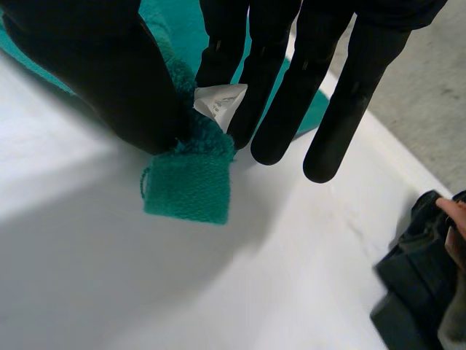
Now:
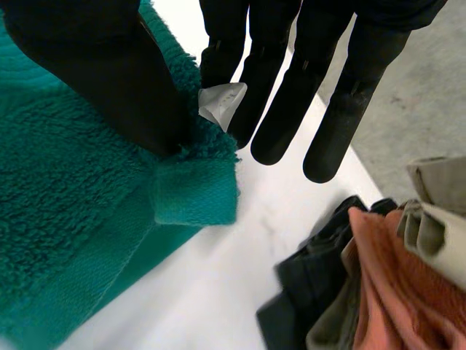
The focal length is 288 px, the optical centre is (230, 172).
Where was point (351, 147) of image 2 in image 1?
[405, 148]
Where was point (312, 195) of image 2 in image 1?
[388, 197]
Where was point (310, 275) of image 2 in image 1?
[419, 269]
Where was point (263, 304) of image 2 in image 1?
[374, 307]
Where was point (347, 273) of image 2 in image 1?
[456, 264]
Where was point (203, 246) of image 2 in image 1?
[304, 250]
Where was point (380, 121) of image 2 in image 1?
[432, 116]
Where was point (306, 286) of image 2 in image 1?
[416, 282]
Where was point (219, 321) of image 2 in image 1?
[338, 325]
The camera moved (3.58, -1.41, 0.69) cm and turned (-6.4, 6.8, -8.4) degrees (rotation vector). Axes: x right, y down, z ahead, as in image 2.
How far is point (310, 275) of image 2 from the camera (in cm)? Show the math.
Same point in image 1: (419, 269)
Lens distortion: small
Without the rotation = (419, 269) rotated by (6.4, -6.8, 8.4) degrees = (356, 251)
Parallax in x = 356 - 310 = 46 px
Pixels from centre = 356 - 230 = 126 px
Depth = (focal length · move right - pixels from centre · move ahead) / parallax = (288 · 3.58 - 126 · 0.69) / 46 = (1031.04 - 86.94) / 46 = 944.1 / 46 = 20.5 cm
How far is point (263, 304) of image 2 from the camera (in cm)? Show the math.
Same point in image 1: (374, 307)
Lens distortion: small
Without the rotation = (374, 307) rotated by (6.4, -6.8, 8.4) degrees = (311, 280)
Parallax in x = 311 - 263 = 48 px
Pixels from centre = 311 - 230 = 81 px
Depth = (focal length · move right - pixels from centre · move ahead) / parallax = (288 · 3.58 - 81 · 0.69) / 48 = (1031.04 - 55.89) / 48 = 975.15 / 48 = 20.3 cm
